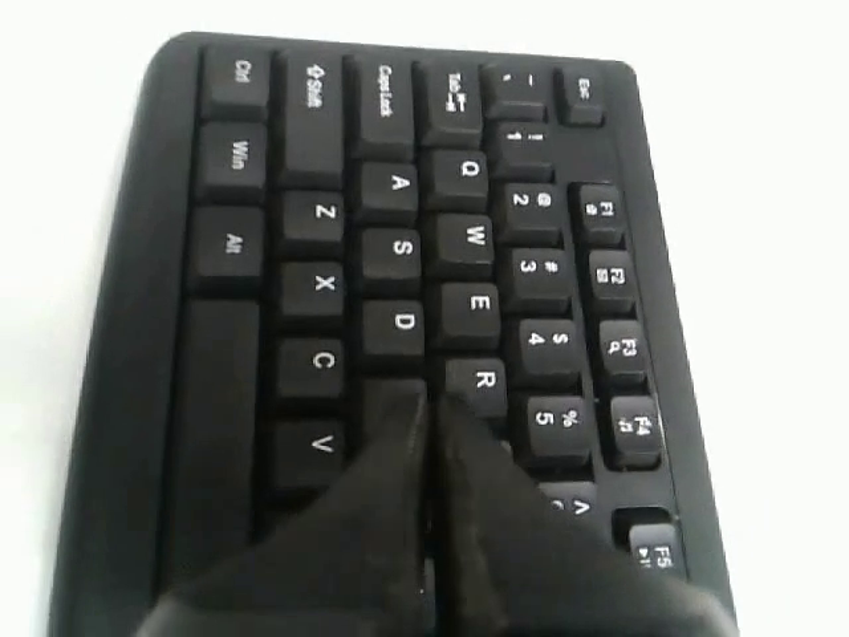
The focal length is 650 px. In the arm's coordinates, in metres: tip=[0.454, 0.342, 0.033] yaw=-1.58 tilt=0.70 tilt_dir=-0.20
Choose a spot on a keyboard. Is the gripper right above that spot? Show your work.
Keyboard: at (354, 222)
Spot straight below the gripper: (409, 481)
Error right in the picture ≈ -0.016 m
Error up in the picture ≈ 0.062 m
Picture right, in the arm's axes = (cos(yaw), sin(yaw)) = (cos(-1.58), sin(-1.58)) = (-0.009, -1.000)
Picture up, in the arm's axes = (-sin(yaw), cos(yaw)) = (1.000, -0.009)
Move = error right × picture right + error up × picture up = -0.016 × (-0.009, -1.000) + 0.062 × (1.000, -0.009) = (0.062, 0.015) m
Goal = tip + move = (0.454, 0.342) + (0.062, 0.015) = (0.516, 0.357) m
Length of the move = √(0.062² + 0.015²) = 0.064 m
Lined up (within 0.02 m)? 0.064 ≥ 0.02, so no
